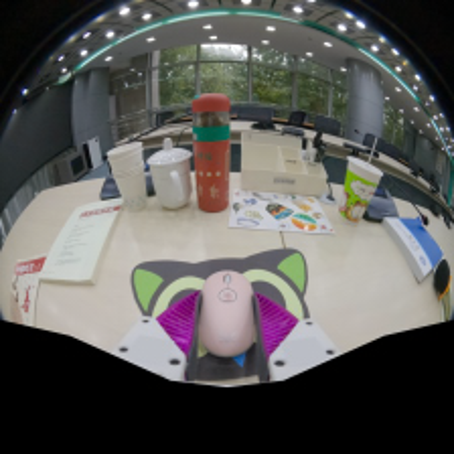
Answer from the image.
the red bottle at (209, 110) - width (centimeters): 5.9
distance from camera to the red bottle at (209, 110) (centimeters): 23.3
